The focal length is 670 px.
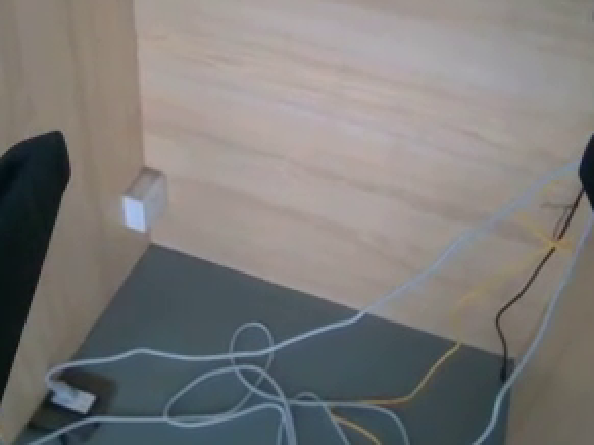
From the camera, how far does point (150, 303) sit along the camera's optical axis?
4.190 ft

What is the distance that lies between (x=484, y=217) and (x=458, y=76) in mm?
254

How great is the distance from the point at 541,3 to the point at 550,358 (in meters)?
0.521

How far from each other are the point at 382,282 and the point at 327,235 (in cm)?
13.9

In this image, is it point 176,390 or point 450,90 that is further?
point 176,390

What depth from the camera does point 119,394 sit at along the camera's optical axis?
116.4 cm

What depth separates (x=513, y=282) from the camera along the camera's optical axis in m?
1.138

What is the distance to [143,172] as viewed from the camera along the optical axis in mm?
1205

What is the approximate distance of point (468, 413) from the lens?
1.169m

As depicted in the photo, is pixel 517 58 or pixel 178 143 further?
pixel 178 143

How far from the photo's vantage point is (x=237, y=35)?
965 millimetres

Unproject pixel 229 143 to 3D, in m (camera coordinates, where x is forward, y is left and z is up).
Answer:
(1.117, 0.111, 0.133)

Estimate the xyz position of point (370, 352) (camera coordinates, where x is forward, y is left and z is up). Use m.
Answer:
(1.232, -0.132, -0.228)

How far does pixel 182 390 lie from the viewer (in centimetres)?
117.4

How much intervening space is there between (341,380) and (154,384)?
32.3 centimetres

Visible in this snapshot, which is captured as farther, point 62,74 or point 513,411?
point 513,411

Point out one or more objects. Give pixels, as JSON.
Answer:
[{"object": "cables", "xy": [276, 394]}]

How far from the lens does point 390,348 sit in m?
1.239
